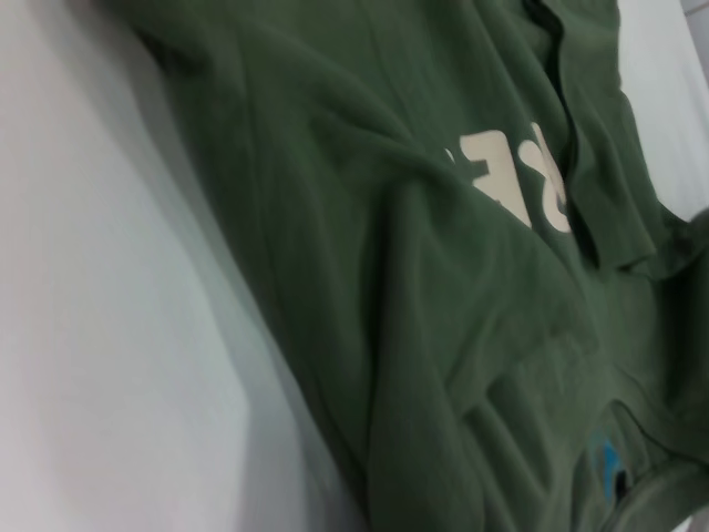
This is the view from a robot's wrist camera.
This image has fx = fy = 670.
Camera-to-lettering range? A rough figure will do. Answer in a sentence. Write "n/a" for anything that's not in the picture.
It's 31 centimetres away.

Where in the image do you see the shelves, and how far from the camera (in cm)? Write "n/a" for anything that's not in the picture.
n/a

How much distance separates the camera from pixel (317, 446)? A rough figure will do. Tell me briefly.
19 centimetres.

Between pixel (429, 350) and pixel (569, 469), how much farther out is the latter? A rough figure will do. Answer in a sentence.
My estimate is 9 centimetres.

